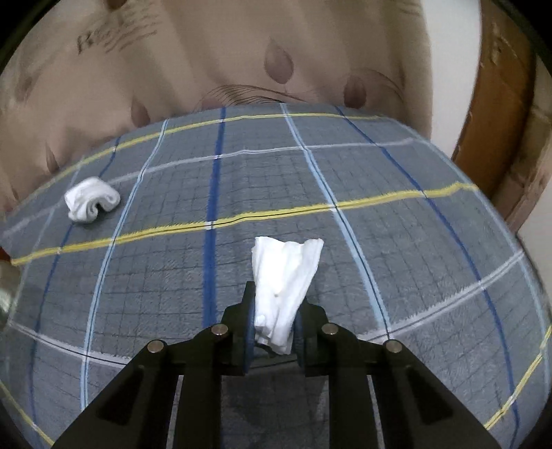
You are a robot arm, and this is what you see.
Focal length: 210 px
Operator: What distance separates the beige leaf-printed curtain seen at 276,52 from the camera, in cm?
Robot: 26.7cm.
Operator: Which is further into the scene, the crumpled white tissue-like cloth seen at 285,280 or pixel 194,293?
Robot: Pixel 194,293.
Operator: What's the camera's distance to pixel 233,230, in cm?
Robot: 16.2cm.
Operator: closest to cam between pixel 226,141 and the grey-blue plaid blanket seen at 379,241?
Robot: The grey-blue plaid blanket seen at 379,241.
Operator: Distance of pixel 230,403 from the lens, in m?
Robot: 0.083m.
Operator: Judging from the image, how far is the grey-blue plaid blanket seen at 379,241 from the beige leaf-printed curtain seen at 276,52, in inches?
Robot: 13.7in.
